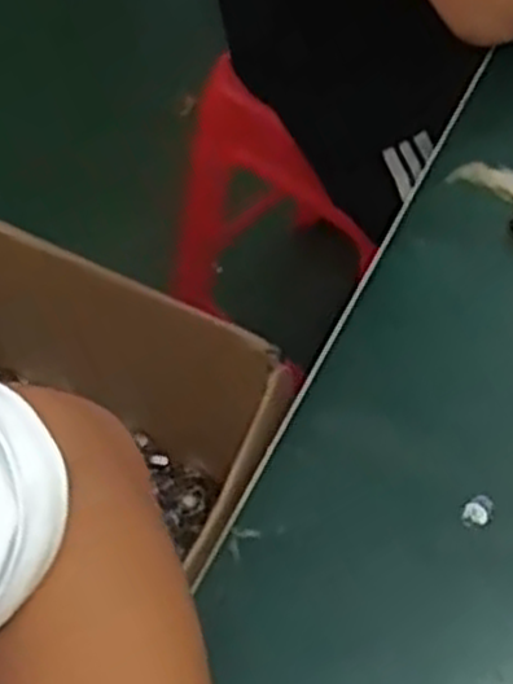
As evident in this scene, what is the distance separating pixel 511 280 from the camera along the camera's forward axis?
1.474 ft

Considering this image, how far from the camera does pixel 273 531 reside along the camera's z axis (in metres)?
0.375

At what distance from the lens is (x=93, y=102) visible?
5.695 ft

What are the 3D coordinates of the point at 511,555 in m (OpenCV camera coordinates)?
(0.093, 0.079, 0.376)

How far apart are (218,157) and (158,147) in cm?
54.3

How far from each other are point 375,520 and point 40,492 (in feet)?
0.458

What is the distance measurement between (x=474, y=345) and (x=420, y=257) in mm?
53

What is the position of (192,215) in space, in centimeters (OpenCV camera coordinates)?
(-7.7, -14.7, 121.1)

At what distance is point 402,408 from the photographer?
39.8 cm

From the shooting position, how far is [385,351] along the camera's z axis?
0.414m

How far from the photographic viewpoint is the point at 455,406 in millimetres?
402

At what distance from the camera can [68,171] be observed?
1.551 meters

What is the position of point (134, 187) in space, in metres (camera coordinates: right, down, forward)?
(-0.189, -0.235, 1.571)

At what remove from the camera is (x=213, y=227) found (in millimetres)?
1270

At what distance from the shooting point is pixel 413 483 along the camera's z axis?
1.261ft

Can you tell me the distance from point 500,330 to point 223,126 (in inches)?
23.77

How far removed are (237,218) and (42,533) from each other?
1.025m

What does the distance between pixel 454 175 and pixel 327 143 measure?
0.434 meters
